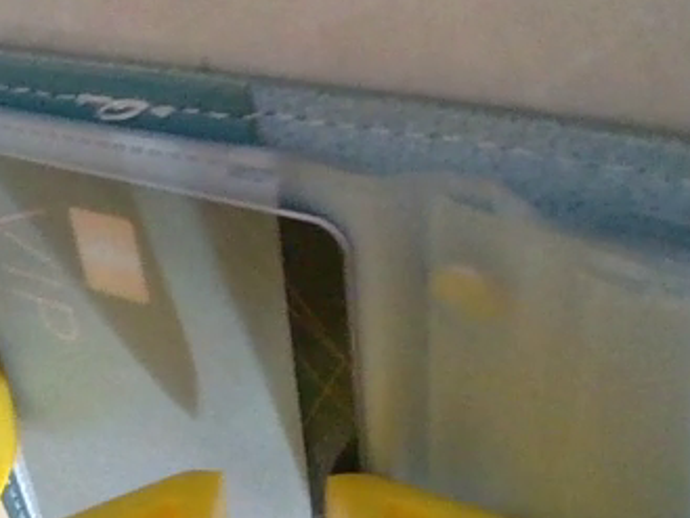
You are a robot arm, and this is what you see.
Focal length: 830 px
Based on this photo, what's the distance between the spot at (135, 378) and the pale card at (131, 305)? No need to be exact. 1cm
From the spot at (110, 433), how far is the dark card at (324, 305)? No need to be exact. 4cm
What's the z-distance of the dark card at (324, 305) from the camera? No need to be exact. 8cm
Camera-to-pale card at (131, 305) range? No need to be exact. 9cm
